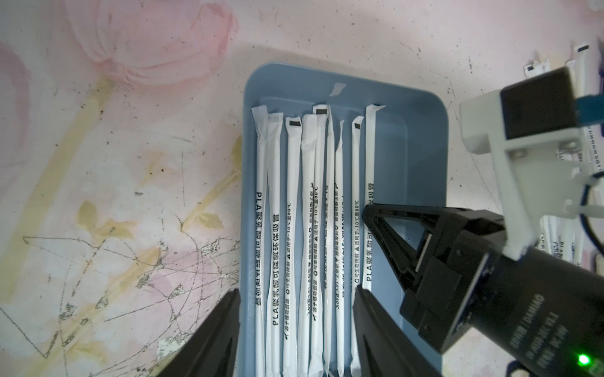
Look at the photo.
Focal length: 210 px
To touch the shallow blue-grey plastic storage box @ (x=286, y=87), the robot must shift its gripper 1 centimetre to the left, 8 centimetres up and 13 centimetres forward.
